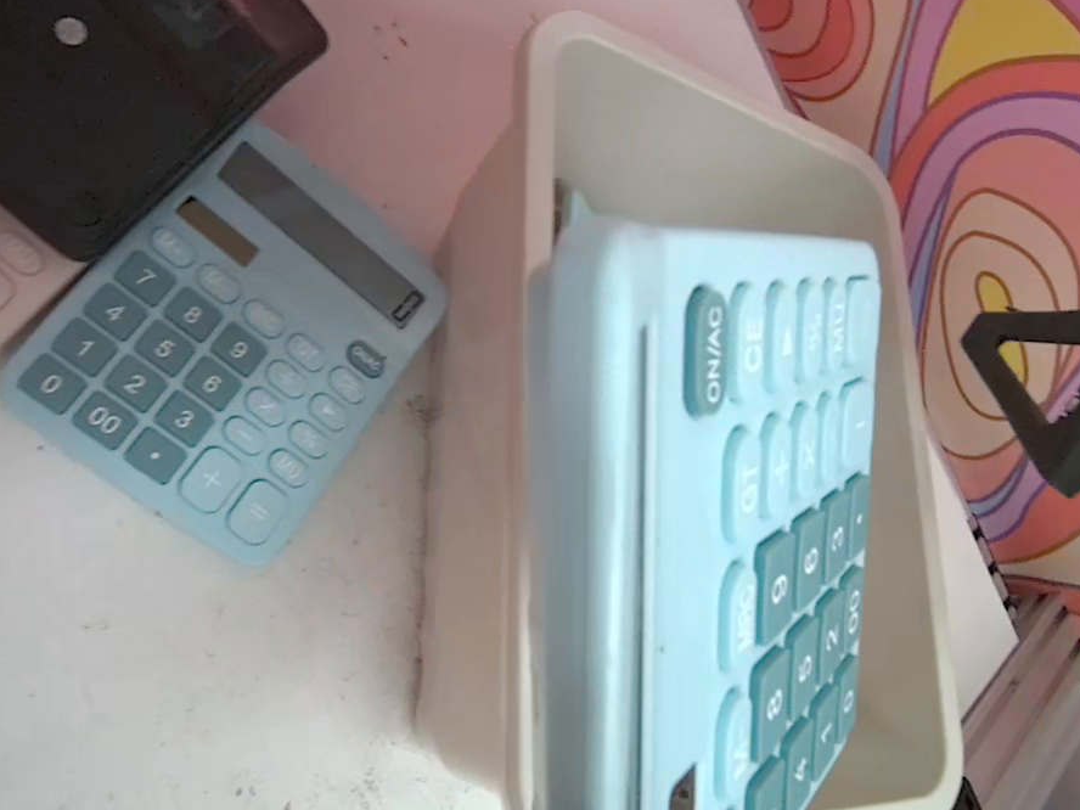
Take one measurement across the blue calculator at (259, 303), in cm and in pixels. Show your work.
True size ≈ 14.7 cm
Edges: (119, 486), (347, 190)
Apparent size = √((347 − 119)² + (486 − 190)²) = 374 px
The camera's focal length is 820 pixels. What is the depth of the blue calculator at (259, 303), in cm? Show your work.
Distance = focal length × true size / apparent size = 820 × 14.7 / 374 = 32.2 cm
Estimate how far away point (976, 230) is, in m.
0.63
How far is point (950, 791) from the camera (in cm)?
33.2
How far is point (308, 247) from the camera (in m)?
0.35
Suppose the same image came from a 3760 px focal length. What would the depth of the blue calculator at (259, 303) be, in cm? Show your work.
Distance = focal length × true size / apparent size = 3760 × 14.7 / 374 = 147.8 cm
